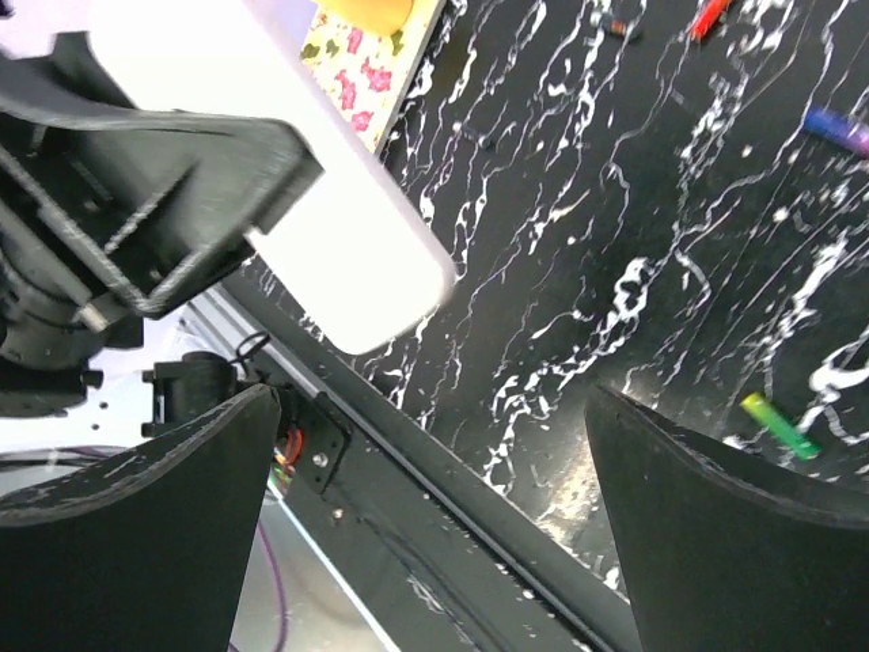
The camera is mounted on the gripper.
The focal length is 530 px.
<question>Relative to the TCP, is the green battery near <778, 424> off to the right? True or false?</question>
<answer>true</answer>
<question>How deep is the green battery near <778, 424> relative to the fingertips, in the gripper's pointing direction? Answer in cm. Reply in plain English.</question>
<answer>The fingertips would come level with the green battery near <778, 424> after a forward move of 6.9 centimeters.</answer>
